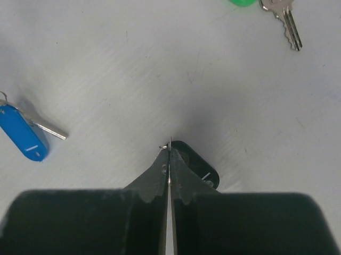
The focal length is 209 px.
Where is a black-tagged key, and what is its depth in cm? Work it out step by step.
Pixel: (196, 166)
Endpoints: (171, 141), (218, 183)
Size in the image = sqrt((218 - 171)^2 + (183 - 141)^2) = 63 px
True size: about 4.7 cm
Depth = focal length * true size / size in the image = 209 * 4.7 / 63 = 15.6 cm
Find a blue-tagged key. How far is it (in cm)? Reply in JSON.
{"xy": [24, 133], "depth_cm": 15.1}
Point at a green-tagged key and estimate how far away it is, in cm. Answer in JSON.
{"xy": [285, 18], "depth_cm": 14.5}
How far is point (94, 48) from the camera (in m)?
0.158
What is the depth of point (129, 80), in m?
0.158
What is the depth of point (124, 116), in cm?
16.0
